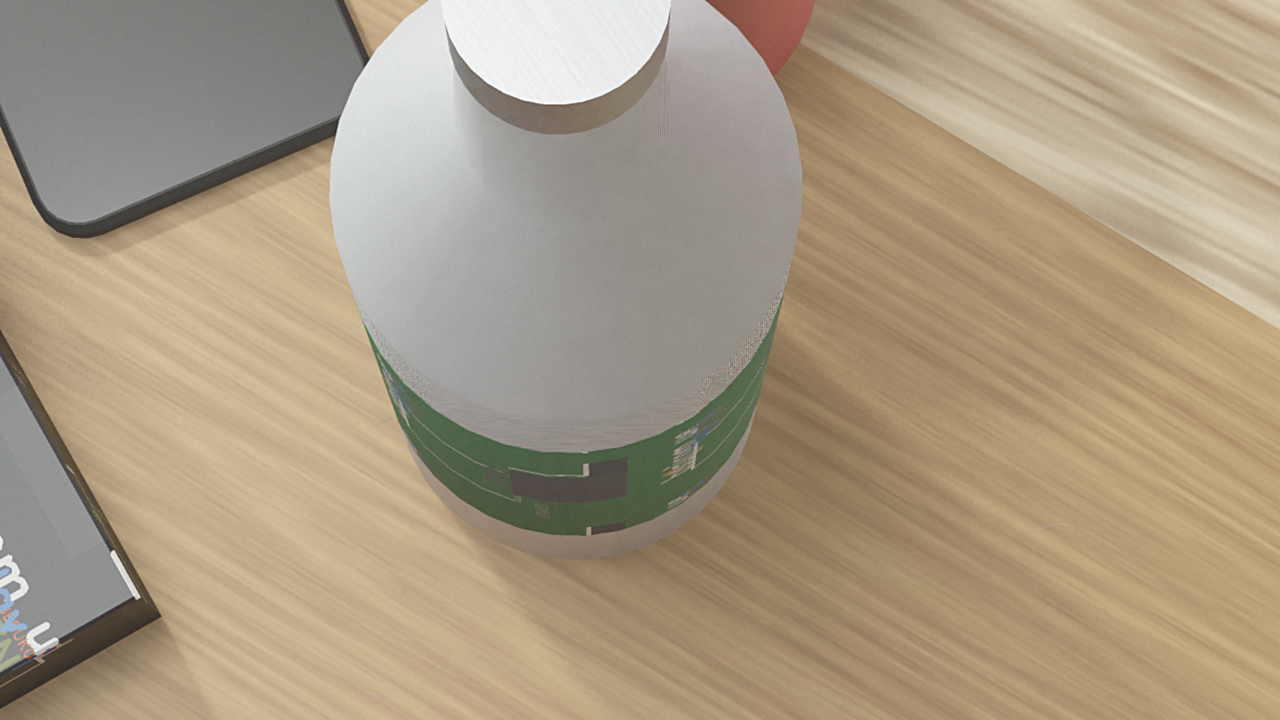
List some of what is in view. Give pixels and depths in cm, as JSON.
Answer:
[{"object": "bottle", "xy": [569, 257], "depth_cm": 55.5}]

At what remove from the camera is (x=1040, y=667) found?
0.77 meters

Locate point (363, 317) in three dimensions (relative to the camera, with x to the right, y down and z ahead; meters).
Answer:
(-0.046, -0.007, 0.620)

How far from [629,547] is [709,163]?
21.8 centimetres

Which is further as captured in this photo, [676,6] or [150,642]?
[150,642]

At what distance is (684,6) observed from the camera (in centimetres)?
59.0

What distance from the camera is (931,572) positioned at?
0.78 metres

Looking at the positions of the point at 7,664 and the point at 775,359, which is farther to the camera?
the point at 775,359

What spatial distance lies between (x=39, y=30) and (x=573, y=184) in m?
0.29

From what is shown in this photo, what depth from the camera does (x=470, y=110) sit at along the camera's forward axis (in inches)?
20.27

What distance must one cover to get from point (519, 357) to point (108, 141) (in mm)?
228

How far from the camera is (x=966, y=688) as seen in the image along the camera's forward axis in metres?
0.77

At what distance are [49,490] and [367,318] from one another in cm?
15.7

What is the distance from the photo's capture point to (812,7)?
787mm

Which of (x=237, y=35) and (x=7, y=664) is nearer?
(x=7, y=664)

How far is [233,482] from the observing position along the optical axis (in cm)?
77.8

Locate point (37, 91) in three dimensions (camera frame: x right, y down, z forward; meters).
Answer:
(-0.126, -0.056, 0.783)

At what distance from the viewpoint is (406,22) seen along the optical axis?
0.60 m
